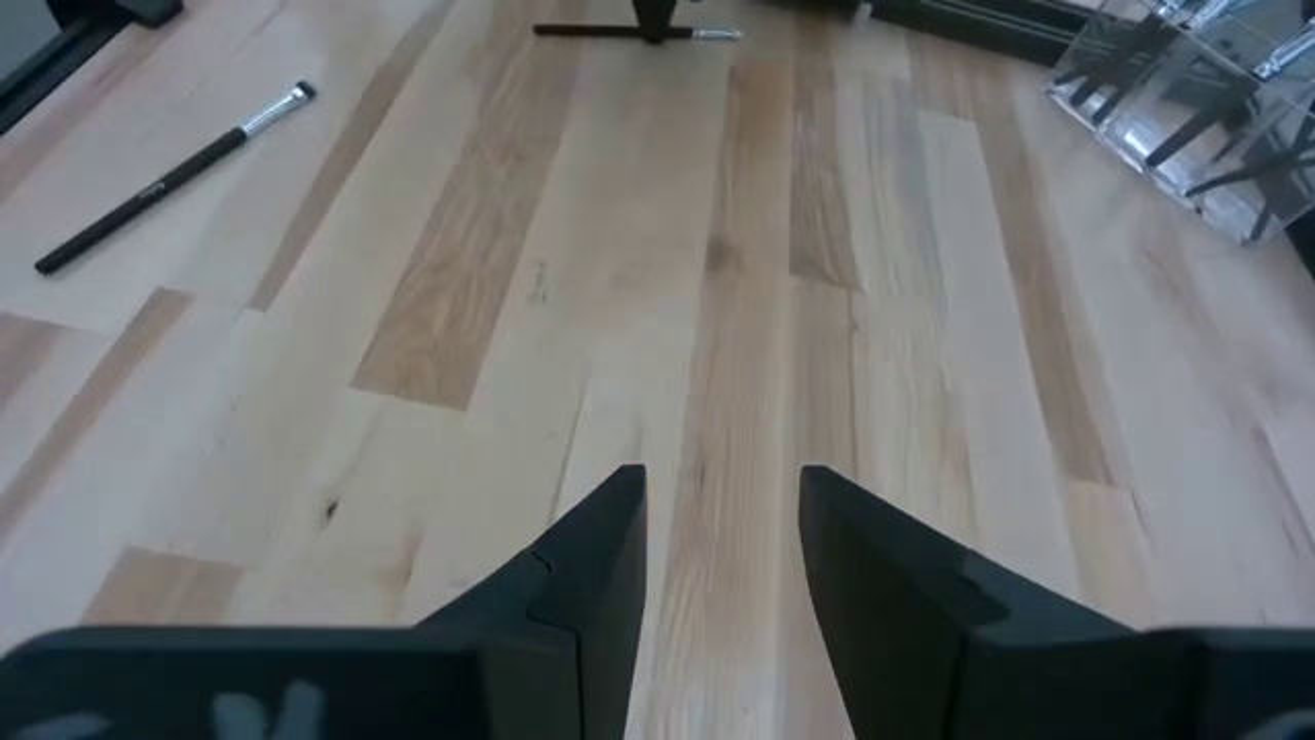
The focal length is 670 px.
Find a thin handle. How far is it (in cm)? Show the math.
Position in the image: (74, 247)
Edges: (40, 271), (242, 134)
Size in pixels = √((242 - 40)² + (271 - 134)²) = 244 px
Actual size ≈ 10.0 cm
Distance from the camera = focal length × actual size / size in pixels = 670 × 10.0 / 244 = 27.5 cm
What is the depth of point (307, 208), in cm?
30.0
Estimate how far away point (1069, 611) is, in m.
0.06
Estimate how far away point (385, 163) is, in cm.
32.5
